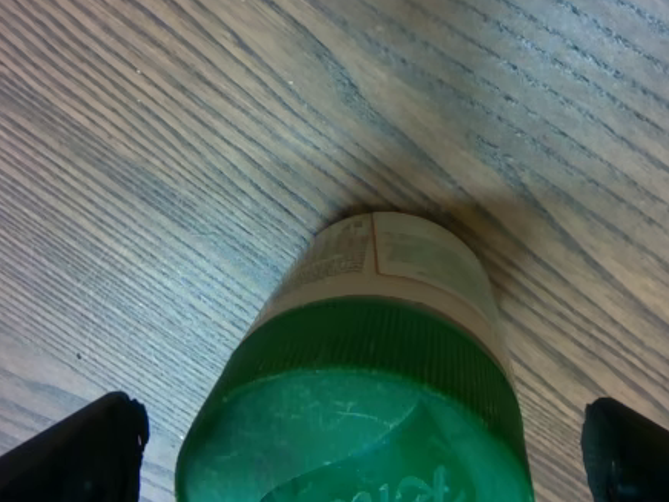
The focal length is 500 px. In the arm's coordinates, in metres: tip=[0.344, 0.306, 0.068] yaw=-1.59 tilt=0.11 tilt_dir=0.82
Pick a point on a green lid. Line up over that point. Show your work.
Green lid: at (358, 422)
Going straight down, the gripper lands at: (372, 421)
Gap right in the image ≈ 0.000 m
Gap up in the image ≈ 0.013 m
Image right, in the arm's axes = (cos(yaw), sin(yaw)) = (cos(-1.59), sin(-1.59)) = (-0.019, -1.000)
Image up, in the arm's axes = (-sin(yaw), cos(yaw)) = (1.000, -0.019)
Move = gap right * image right + gap up * image up = 0.000 * (-0.019, -1.000) + 0.013 * (1.000, -0.019) = (0.013, 0.000) m
New position = tip + move = (0.344, 0.306) + (0.013, 0.000) = (0.357, 0.306) m
Length of the move = sqrt(0.013^2 + 0.000^2) = 0.013 m
Lined up before moving (within 0.02 m)? 0.013 < 0.02, so yes
